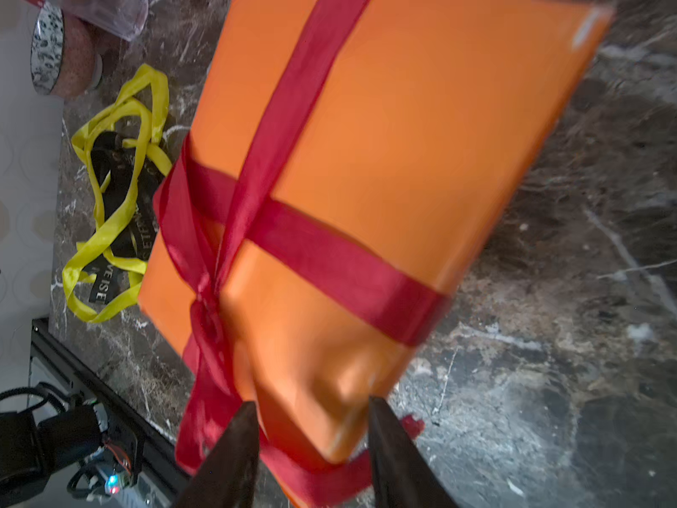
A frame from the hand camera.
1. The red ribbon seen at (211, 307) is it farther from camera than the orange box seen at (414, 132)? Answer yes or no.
yes
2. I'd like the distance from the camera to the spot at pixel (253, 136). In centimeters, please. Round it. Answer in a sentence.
From the viewpoint of this photo, the spot at pixel (253, 136) is 12 cm away.
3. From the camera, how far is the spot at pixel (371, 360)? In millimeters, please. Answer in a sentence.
The spot at pixel (371, 360) lies at roughly 97 mm from the camera.
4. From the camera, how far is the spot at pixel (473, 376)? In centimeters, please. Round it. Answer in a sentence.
Relative to the camera, the spot at pixel (473, 376) sits at a depth of 19 cm.
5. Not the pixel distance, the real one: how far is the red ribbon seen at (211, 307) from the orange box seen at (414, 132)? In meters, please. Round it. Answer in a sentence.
Measured point to point, the red ribbon seen at (211, 307) and the orange box seen at (414, 132) are 0.10 m apart.
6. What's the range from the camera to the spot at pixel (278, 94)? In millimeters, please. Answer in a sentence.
The camera is separated from the spot at pixel (278, 94) by 111 mm.
